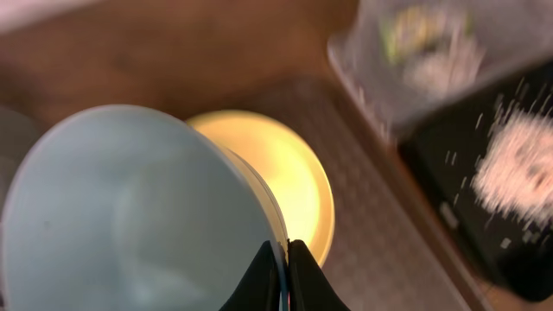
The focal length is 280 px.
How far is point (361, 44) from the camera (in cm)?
32.0
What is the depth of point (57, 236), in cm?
11.6
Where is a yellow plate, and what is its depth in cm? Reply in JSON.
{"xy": [243, 130], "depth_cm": 28.6}
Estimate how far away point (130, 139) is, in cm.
11.8
